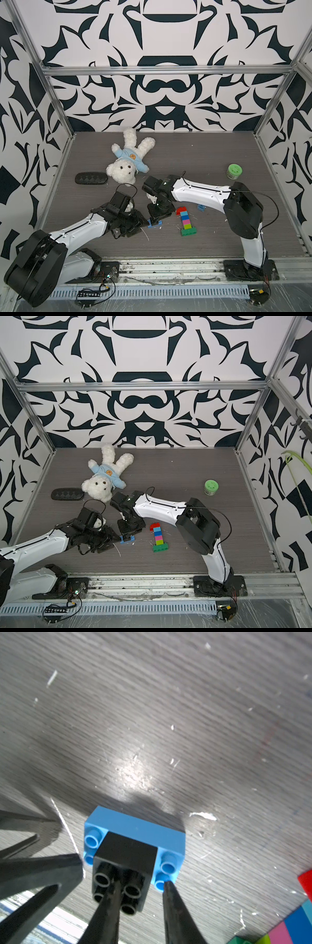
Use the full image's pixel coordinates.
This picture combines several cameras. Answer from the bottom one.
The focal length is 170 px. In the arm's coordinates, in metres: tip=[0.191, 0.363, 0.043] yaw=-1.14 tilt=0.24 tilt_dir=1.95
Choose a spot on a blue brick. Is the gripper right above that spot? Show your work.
Blue brick: pixel (135, 830)
Where the gripper would land: (146, 889)
Error right in the image ≈ -0.012 m
Error up in the image ≈ 0.019 m
Image right, in the arm's axes = (cos(yaw), sin(yaw)) = (cos(-1.14), sin(-1.14)) = (0.418, -0.909)
Image up, in the arm's axes = (-sin(yaw), cos(yaw)) = (0.909, 0.418)
Move = error right × image right + error up × image up = -0.012 × (0.418, -0.909) + 0.019 × (0.909, 0.418) = (0.012, 0.019) m
New position = tip + move = (0.191, 0.363) + (0.012, 0.019) = (0.203, 0.382) m
Length of the move = √(0.012² + 0.019²) = 0.022 m
Lined up (within 0.02 m)? 0.022 ≥ 0.02, so no
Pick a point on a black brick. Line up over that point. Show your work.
Black brick: pixel (126, 856)
Where the gripper would land: (146, 889)
Error right in the image ≈ -0.011 m
Error up in the image ≈ 0.017 m
Image right, in the arm's axes = (cos(yaw), sin(yaw)) = (cos(-1.14), sin(-1.14)) = (0.418, -0.909)
Image up, in the arm's axes = (-sin(yaw), cos(yaw)) = (0.909, 0.418)
Move = error right × image right + error up × image up = -0.011 × (0.418, -0.909) + 0.017 × (0.909, 0.418) = (0.011, 0.017) m
New position = tip + move = (0.191, 0.363) + (0.011, 0.017) = (0.202, 0.380) m
Length of the move = √(0.011² + 0.017²) = 0.02025 m
Lined up before moving (within 0.02 m)? 0.02025 ≥ 0.02, so no
